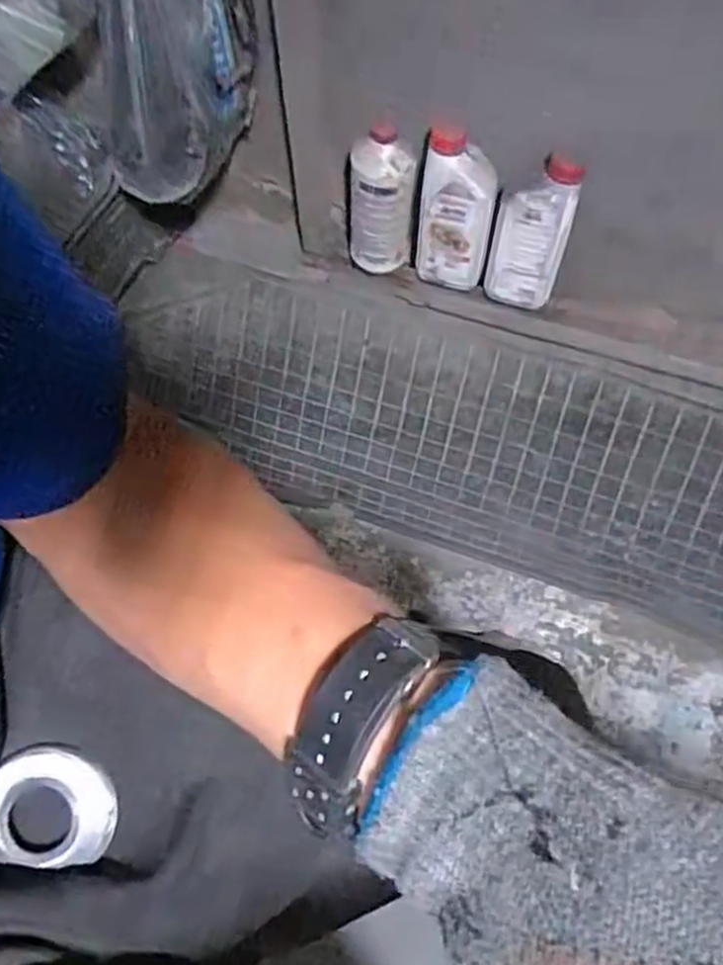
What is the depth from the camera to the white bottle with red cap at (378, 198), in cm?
103.2
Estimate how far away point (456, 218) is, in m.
0.98
